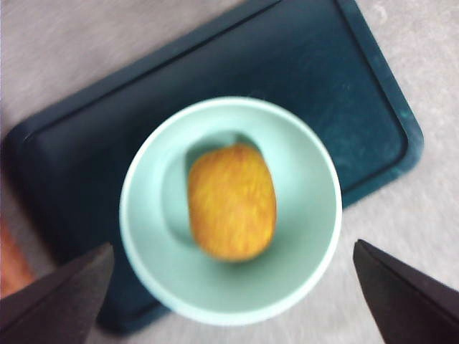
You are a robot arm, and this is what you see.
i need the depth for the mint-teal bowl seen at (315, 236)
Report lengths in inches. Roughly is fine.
About 8 in.
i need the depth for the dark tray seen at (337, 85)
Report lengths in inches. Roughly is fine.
About 9 in.
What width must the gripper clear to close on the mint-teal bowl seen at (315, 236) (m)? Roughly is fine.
Somewhere near 0.12 m.
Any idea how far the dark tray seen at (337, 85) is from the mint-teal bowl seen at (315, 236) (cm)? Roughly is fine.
I'd say 11 cm.
